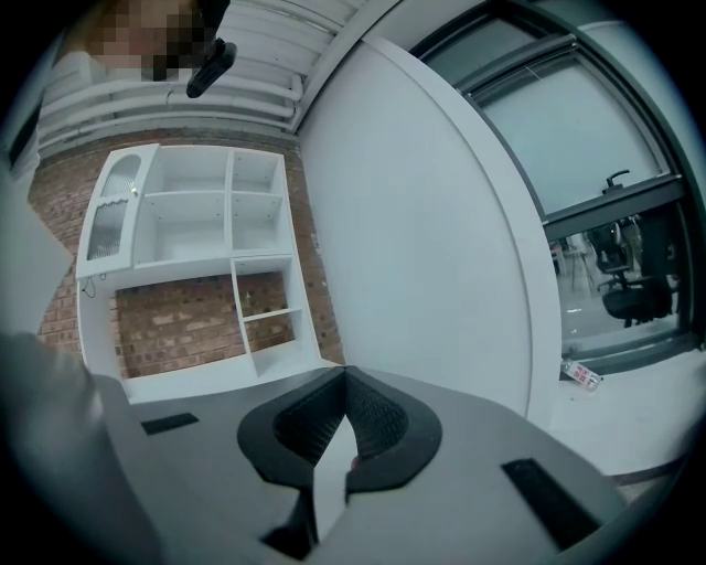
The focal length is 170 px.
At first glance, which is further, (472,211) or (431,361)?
(431,361)

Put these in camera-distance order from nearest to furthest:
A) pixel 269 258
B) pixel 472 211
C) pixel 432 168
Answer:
pixel 472 211 < pixel 432 168 < pixel 269 258

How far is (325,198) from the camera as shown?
1013 millimetres

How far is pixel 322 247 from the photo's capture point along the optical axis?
1.110m

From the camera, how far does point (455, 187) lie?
462 mm

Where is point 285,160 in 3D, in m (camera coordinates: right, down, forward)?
(-0.542, -0.993, 1.115)

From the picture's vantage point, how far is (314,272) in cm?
110.5

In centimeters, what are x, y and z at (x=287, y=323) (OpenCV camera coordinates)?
(-38.2, 23.9, 93.0)

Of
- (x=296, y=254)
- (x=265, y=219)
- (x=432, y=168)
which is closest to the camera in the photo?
(x=432, y=168)

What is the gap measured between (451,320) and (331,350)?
0.777 m

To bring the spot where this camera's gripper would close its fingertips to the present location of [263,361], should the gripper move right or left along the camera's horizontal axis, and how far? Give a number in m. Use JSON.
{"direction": "left", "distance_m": 0.412}

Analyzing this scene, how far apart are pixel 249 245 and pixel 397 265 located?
76.6 cm

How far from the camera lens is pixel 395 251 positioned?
2.251ft

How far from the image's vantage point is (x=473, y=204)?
43.1 centimetres

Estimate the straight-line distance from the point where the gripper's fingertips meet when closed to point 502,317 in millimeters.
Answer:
560

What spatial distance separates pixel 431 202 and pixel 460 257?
0.223 meters

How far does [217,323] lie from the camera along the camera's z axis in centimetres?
70.0

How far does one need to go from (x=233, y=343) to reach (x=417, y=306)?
90.4cm

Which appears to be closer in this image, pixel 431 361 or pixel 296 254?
pixel 431 361

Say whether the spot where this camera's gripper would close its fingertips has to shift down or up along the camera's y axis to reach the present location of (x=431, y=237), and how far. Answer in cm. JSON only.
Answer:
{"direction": "up", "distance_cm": 21.8}

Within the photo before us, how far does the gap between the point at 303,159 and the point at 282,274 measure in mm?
1051

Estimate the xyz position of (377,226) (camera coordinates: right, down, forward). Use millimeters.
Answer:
(117, -260, 737)

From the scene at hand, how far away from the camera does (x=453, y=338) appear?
0.534m

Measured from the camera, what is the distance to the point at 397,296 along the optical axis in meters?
0.707

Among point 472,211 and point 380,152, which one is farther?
point 380,152

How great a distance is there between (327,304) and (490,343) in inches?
36.15

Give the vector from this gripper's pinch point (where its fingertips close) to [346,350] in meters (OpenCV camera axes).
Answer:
(-0.028, 0.387, 0.943)
